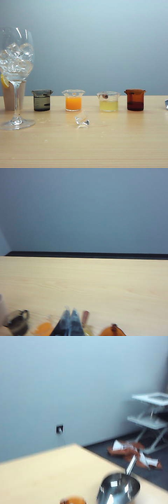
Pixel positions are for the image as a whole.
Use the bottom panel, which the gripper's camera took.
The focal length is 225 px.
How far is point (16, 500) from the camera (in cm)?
66.9
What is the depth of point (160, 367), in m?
3.173
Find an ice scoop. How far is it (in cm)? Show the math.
Position in the image: (118, 492)
Edge pixels: (110, 473), (132, 499)
Size in the image = √((132 − 110)² + (499 − 473)²) = 34 px
True size ≈ 11.3 cm
Depth = focal length × true size / size in the image = 225 × 11.3 / 34 = 74.8 cm
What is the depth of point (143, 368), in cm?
294.9
